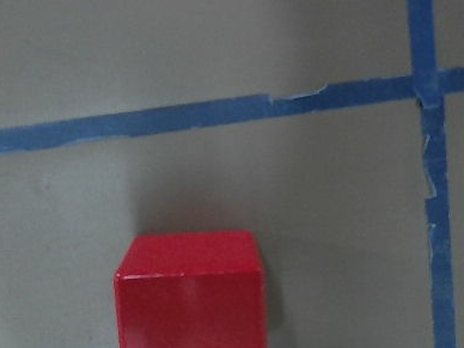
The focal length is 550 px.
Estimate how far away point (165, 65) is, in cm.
21.4
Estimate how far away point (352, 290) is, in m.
0.238
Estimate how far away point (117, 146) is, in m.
0.220
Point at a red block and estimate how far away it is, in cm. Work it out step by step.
Position in the image: (189, 288)
Endpoints: (118, 321), (265, 314)
Apparent size = sqrt((265 - 118)^2 + (321 - 314)^2) = 147 px
Physical size: about 4.8 cm
Depth = focal length * physical size / apparent size = 550 * 4.8 / 147 = 18.0 cm
